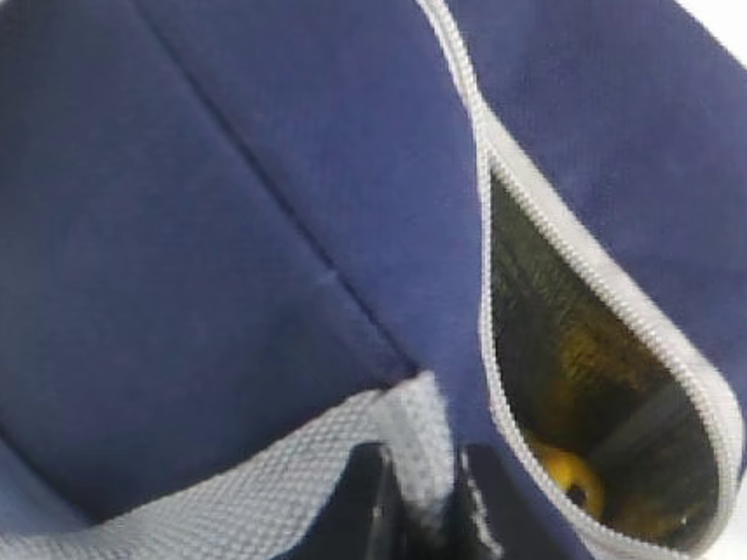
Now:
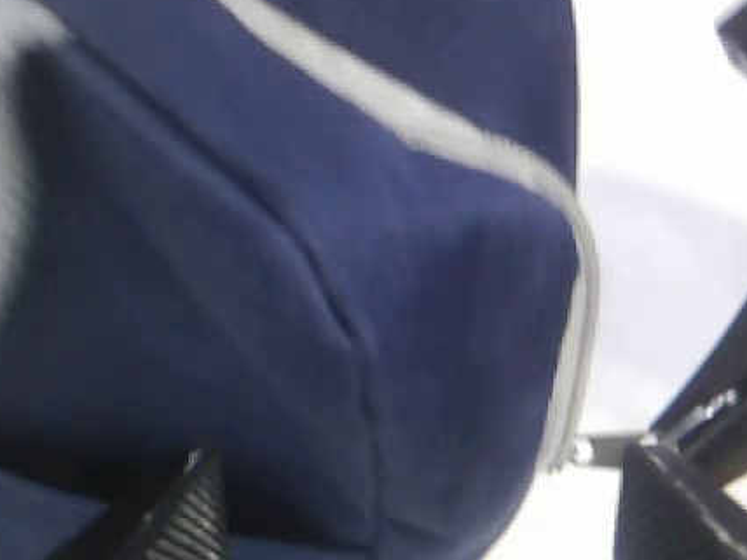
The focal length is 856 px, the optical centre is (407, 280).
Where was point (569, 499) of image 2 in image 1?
out of view
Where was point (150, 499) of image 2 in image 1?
on the gripper
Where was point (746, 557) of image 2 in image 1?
on the gripper
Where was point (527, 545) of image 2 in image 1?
out of view
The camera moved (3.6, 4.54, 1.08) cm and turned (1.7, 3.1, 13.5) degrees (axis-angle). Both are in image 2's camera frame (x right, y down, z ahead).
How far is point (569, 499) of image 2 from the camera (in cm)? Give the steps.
Match in image 1: out of view, so can't triangulate
Estimated depth ≈ 31.0 cm
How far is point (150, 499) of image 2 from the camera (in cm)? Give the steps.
Match in image 1: it moves with the camera, so can't triangulate
Estimated depth ≈ 11.0 cm
